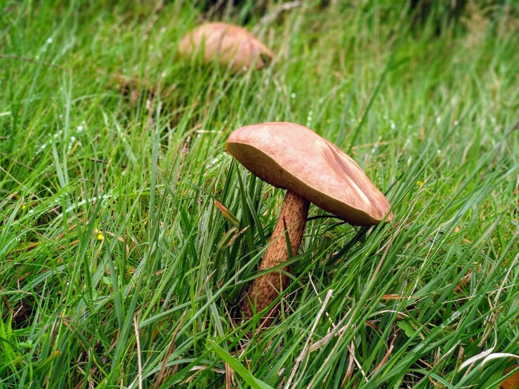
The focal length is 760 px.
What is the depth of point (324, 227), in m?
0.644
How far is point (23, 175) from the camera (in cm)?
68.5
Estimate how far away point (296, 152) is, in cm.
50.2
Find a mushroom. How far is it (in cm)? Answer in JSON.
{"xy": [303, 187], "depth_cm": 50.5}
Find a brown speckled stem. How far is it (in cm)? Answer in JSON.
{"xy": [278, 253], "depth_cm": 57.1}
